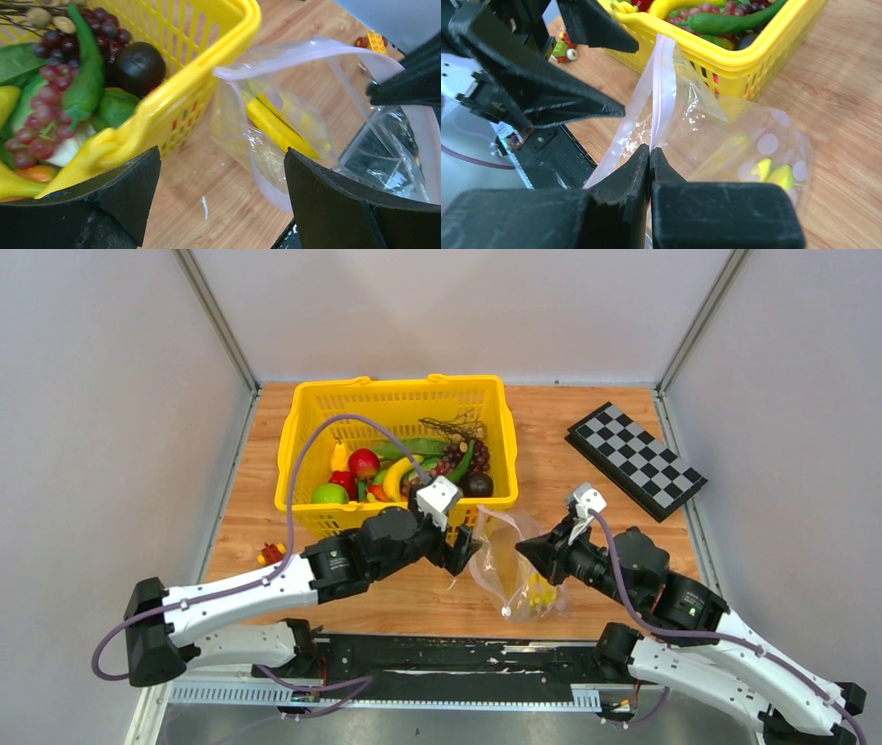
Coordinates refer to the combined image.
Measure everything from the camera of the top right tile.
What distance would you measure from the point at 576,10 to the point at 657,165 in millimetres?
186

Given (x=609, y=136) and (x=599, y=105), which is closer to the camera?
(x=599, y=105)

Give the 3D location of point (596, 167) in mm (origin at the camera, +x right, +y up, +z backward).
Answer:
(-123, -85, -434)

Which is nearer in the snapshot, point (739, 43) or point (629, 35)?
point (629, 35)

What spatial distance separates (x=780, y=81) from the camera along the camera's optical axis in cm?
40.2

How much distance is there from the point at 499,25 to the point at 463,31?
2.1 centimetres

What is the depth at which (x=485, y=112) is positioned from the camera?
0.410 meters

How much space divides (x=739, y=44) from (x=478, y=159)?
2.043 feet

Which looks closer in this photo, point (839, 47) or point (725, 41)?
point (725, 41)

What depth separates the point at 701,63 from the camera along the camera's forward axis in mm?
201

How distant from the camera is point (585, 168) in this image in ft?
1.437

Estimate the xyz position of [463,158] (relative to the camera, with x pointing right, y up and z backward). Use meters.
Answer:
(-0.479, -0.087, -0.539)

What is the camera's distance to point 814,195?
1.049 ft

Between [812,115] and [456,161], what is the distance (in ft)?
2.581

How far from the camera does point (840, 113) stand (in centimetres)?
35.4

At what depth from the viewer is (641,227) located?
9.3 centimetres

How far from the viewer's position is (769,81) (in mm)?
384
